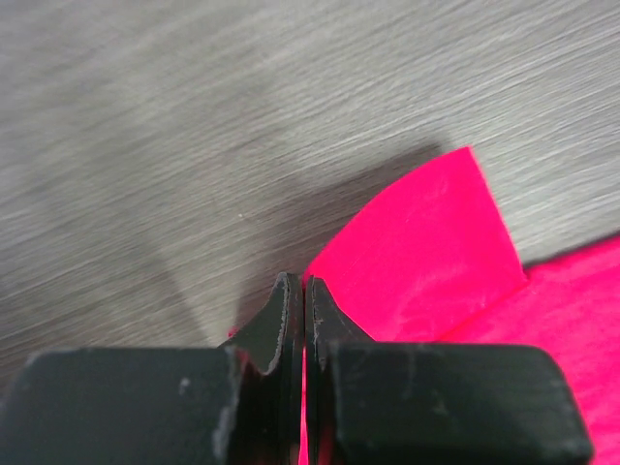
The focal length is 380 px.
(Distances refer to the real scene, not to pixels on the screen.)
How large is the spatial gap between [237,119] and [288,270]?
9.7 centimetres

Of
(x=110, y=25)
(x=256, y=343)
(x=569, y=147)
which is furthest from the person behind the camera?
(x=569, y=147)

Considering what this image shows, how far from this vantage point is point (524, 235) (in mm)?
242

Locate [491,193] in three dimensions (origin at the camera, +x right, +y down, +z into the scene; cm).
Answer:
(11.2, -2.6, 23.5)

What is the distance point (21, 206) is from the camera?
0.231 meters

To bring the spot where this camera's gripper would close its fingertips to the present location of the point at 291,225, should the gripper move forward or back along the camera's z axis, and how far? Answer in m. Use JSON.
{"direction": "forward", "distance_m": 0.088}

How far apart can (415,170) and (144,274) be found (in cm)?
17.9

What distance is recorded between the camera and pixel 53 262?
0.240 m

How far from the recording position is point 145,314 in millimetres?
250

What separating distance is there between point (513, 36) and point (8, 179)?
30.9 centimetres

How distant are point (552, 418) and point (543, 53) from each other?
24.9 centimetres

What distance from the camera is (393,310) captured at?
9.74 inches

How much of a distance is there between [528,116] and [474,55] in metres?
0.049

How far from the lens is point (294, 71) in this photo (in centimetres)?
21.6

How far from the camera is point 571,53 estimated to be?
0.217m

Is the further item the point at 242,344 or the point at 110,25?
the point at 110,25

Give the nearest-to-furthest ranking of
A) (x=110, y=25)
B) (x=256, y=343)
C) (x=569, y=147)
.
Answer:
1. (x=256, y=343)
2. (x=110, y=25)
3. (x=569, y=147)

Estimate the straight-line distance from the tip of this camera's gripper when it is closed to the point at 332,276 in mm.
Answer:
87

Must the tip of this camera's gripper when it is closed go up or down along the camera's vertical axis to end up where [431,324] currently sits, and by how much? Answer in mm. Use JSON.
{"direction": "down", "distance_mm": 41}

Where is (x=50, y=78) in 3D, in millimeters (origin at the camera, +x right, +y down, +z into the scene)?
(-148, -88, 214)

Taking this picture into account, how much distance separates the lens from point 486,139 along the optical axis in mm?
227

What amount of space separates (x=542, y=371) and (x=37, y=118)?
0.270m

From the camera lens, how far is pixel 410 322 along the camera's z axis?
0.826 feet

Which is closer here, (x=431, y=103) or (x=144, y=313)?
(x=431, y=103)

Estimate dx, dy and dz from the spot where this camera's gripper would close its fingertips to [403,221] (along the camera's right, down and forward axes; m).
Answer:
(0.059, -0.026, 0.078)

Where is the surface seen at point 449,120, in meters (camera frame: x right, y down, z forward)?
(0.082, -0.068, 0.224)
